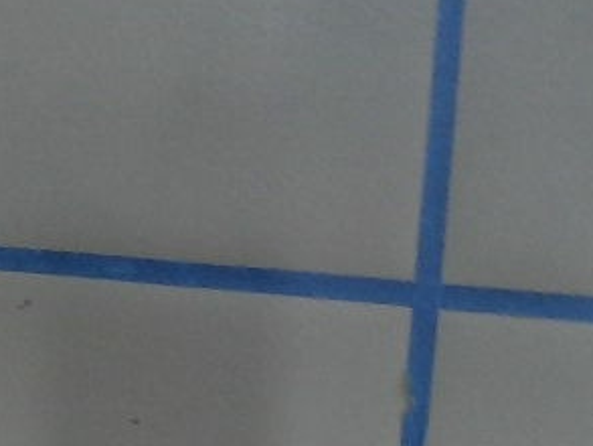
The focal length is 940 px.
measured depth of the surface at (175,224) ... 37 cm
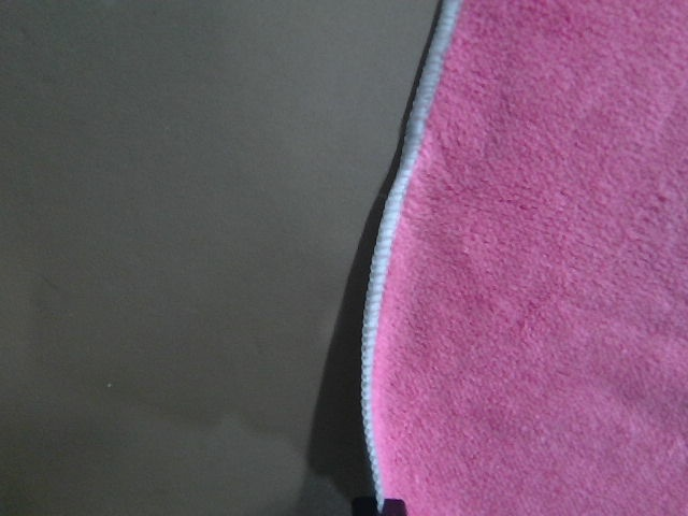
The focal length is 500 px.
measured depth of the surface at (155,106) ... 16 cm
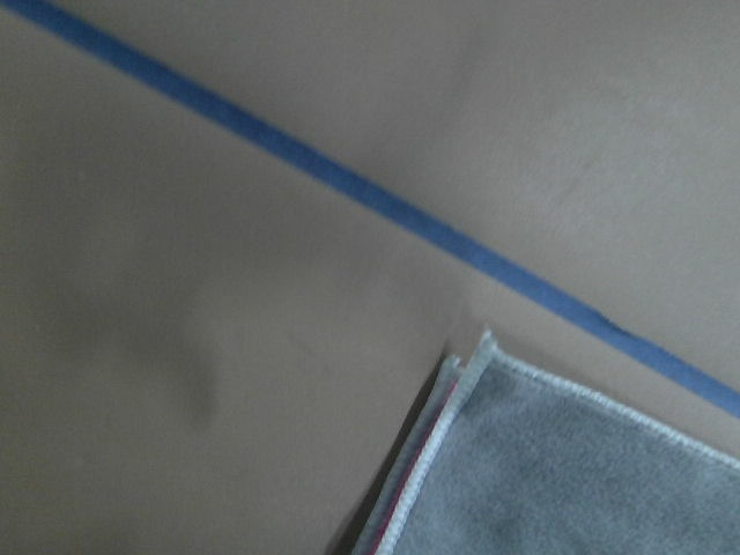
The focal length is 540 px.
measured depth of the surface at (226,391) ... 20 cm
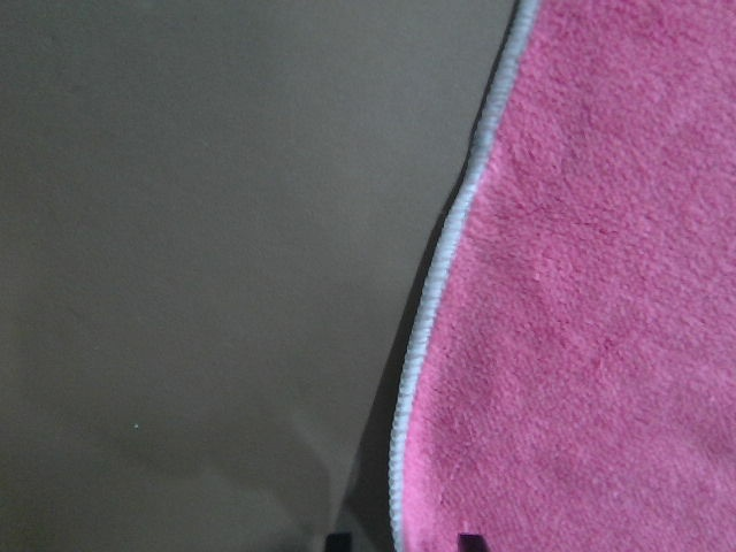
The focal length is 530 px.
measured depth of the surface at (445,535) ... 17 cm
